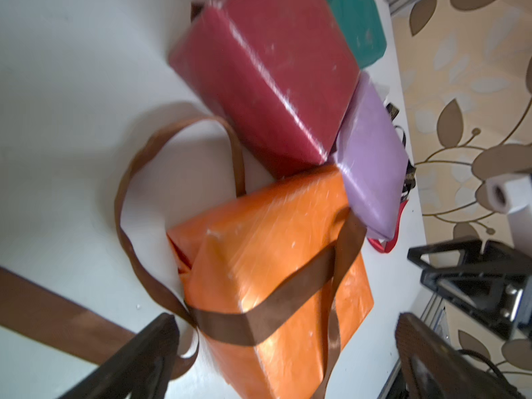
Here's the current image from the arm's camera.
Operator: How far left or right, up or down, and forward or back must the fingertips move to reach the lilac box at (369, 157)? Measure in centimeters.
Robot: right: 8.9 cm / up: 1.4 cm / forward: 17.3 cm
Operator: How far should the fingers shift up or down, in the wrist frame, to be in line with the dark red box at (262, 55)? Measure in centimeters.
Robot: up: 10.0 cm
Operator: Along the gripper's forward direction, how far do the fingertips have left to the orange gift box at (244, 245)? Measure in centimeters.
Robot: 4.2 cm
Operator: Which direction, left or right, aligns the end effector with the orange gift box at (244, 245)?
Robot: left
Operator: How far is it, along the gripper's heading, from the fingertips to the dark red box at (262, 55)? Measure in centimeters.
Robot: 11.6 cm
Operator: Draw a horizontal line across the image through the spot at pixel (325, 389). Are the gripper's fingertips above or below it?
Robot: above
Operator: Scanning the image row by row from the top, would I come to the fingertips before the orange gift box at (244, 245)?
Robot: no
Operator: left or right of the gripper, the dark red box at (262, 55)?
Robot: left
